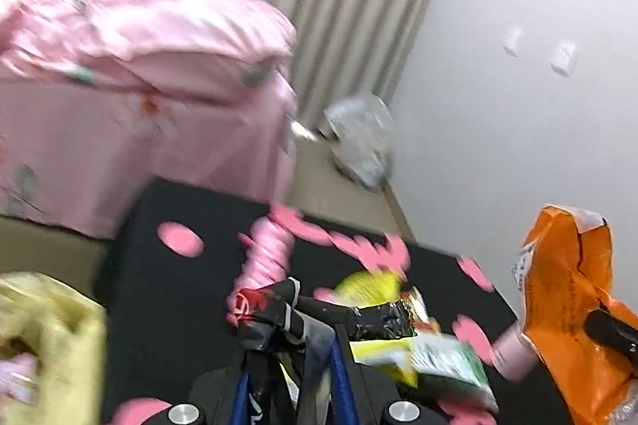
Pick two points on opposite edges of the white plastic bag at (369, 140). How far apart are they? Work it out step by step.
Real span ~ 32.1 cm
Edges: (333, 155), (391, 131)
Span in the image = sqrt((391 - 333)**2 + (155 - 131)**2) = 63 px
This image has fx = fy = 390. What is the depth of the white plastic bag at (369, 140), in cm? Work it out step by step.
Distance = focal length * real span / span in the image = 390 * 32.1 / 63 = 198.7 cm
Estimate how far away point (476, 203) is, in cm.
120.2
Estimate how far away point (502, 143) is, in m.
1.09
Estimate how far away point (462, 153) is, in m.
1.33
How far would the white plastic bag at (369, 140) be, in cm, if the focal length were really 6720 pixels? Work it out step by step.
Distance = focal length * real span / span in the image = 6720 * 32.1 / 63 = 3424.0 cm
